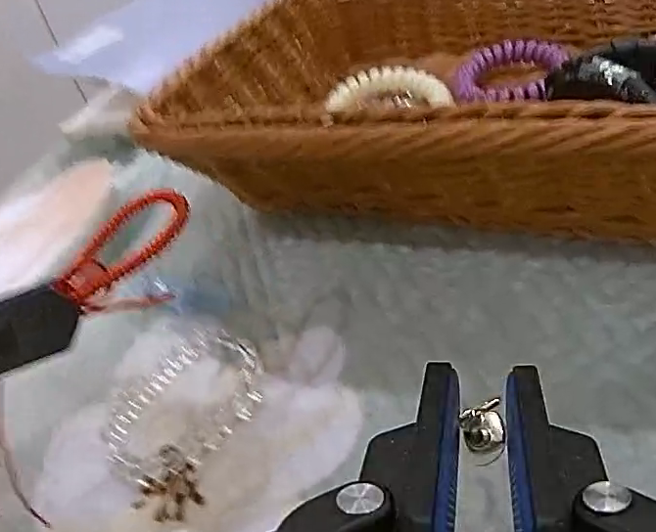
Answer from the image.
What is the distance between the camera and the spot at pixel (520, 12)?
The spot at pixel (520, 12) sits about 27.8 centimetres away.

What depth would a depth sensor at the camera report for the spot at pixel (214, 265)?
26.1 centimetres.

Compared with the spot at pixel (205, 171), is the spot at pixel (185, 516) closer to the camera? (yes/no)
Yes.

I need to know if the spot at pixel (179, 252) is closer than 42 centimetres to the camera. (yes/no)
Yes.

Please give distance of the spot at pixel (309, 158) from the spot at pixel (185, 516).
I'd say 11.7 centimetres.

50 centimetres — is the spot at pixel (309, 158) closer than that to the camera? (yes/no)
Yes.

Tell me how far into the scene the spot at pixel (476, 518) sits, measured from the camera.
Its depth is about 13.6 centimetres.

